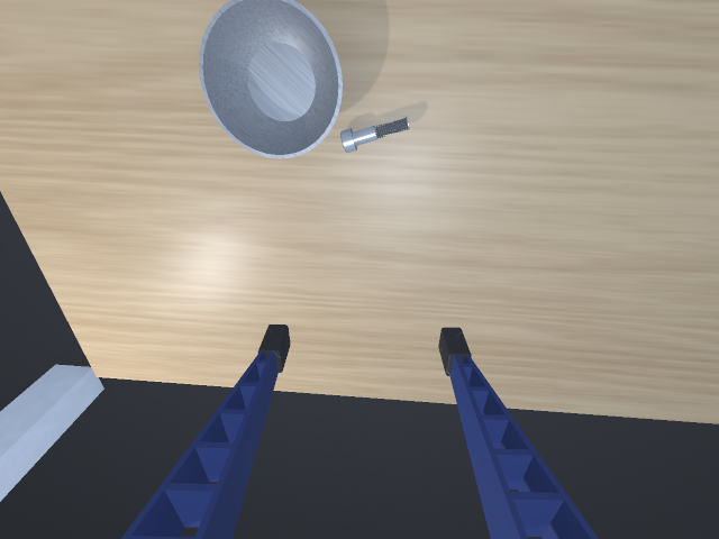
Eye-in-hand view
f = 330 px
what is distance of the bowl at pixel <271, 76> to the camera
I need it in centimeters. Approximately 26.9 cm.
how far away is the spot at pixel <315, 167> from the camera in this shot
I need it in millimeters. Somewhere near 307 mm.
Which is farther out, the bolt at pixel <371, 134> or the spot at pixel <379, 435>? The spot at pixel <379, 435> is further away.
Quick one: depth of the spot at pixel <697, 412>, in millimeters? I'd estimate 430 mm.
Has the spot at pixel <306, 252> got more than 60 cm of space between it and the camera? no
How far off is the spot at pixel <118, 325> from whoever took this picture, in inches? Close to 16.6 in.
